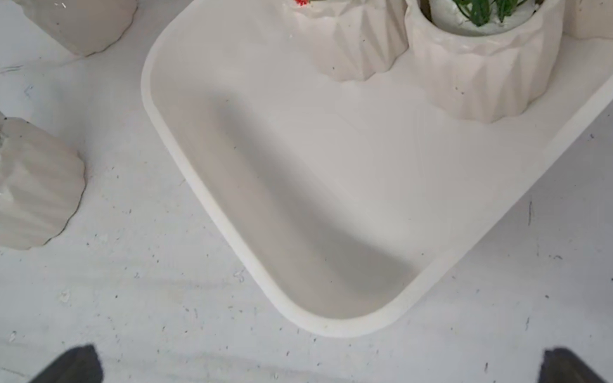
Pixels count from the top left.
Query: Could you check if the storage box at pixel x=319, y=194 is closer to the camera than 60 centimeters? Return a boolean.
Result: true
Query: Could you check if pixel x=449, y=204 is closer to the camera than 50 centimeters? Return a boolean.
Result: true
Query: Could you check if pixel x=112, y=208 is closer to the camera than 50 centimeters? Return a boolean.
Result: true
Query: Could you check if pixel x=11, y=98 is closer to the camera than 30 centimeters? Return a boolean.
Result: false
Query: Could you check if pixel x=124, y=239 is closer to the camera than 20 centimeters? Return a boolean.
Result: false
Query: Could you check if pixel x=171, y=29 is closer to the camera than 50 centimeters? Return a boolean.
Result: true
